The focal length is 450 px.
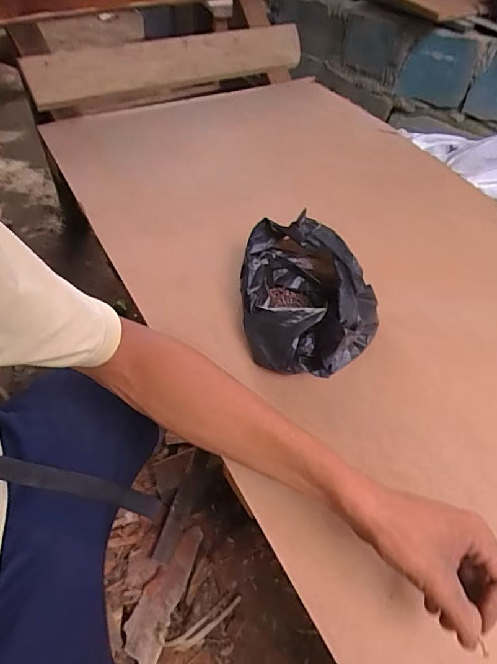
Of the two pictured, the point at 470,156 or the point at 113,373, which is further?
the point at 470,156

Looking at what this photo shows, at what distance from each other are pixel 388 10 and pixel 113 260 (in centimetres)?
121.6

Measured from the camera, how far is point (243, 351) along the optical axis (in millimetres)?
563

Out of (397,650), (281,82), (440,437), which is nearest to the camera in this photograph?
(397,650)

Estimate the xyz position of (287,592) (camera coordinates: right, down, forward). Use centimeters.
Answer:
(5.9, 39.4, 68.8)

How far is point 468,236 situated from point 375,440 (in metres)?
0.447

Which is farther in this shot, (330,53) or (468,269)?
(330,53)

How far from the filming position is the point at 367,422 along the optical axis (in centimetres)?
50.7

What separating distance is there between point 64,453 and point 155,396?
20.7 centimetres

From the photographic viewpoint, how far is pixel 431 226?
2.581 ft

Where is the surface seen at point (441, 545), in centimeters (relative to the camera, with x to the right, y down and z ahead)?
(13.8, 15.2, 32.4)

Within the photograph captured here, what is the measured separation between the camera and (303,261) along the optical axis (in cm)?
61.1

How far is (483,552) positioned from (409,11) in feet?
4.887

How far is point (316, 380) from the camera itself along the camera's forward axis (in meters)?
0.537

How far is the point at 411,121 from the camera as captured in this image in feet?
4.945

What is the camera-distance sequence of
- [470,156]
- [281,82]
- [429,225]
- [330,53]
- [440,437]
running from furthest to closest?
[330,53] → [470,156] → [281,82] → [429,225] → [440,437]

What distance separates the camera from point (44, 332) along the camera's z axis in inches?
12.99

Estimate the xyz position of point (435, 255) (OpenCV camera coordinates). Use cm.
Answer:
(30.8, -12.5, 74.9)

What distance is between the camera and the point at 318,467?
362mm

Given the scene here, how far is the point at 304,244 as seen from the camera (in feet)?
1.898

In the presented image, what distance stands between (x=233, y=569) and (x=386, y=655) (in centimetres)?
37.5

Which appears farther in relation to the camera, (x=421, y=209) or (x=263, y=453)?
(x=421, y=209)

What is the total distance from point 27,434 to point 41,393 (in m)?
0.073
